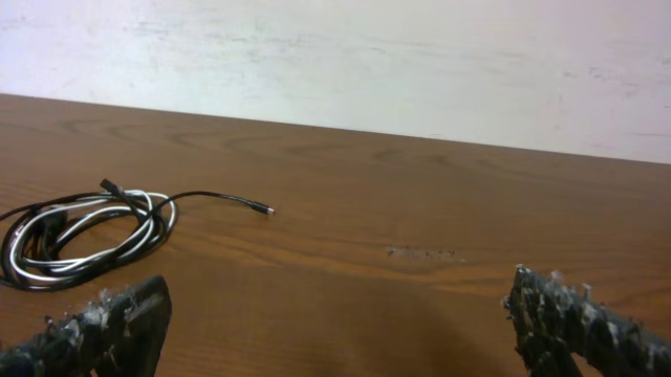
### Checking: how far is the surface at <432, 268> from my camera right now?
Around 13 in

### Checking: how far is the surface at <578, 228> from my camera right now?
Around 16 in

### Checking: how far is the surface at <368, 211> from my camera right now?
Around 16 in

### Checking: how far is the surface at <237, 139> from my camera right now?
Around 22 in

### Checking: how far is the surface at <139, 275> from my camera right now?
Around 12 in

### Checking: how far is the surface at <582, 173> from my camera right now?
Around 21 in

